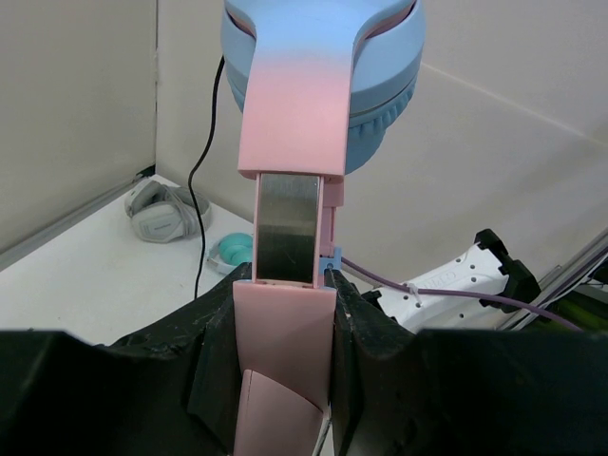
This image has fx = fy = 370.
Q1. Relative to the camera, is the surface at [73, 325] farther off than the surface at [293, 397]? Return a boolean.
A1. True

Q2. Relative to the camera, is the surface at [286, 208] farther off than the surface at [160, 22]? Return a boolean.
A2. False

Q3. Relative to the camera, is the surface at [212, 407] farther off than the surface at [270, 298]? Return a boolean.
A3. False

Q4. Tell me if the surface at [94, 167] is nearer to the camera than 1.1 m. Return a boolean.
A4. True

